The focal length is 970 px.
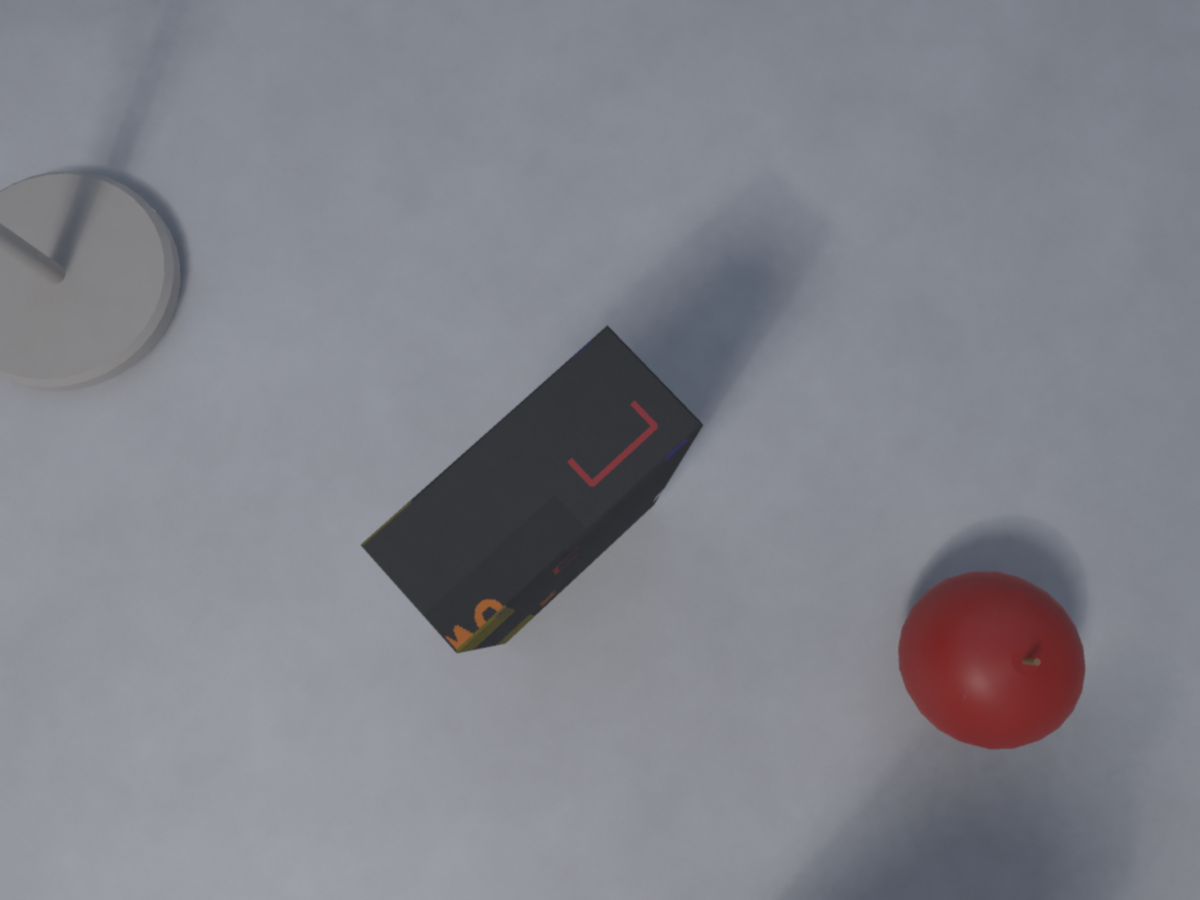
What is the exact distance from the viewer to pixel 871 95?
1.613ft

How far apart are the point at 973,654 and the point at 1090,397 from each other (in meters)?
0.162

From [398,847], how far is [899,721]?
22.8 centimetres

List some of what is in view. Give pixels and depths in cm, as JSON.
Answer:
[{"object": "box", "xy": [537, 496], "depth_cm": 26.8}]

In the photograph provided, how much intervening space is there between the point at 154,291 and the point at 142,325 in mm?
17

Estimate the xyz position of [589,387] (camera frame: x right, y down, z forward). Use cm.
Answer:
(-0.3, -1.8, 27.4)

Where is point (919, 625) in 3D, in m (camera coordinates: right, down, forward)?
(0.132, 0.072, 0.400)

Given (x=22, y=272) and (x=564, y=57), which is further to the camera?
(x=564, y=57)

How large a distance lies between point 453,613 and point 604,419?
0.067 meters

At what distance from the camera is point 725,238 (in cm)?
47.6

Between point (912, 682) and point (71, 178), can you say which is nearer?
point (912, 682)

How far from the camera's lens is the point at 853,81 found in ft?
1.617

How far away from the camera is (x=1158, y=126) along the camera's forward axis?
49.2 cm

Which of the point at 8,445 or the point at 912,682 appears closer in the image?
the point at 912,682

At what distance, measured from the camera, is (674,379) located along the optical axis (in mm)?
463

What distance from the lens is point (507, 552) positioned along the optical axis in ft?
0.870

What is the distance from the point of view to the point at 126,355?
0.446m

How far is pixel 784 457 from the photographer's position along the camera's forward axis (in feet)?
1.499
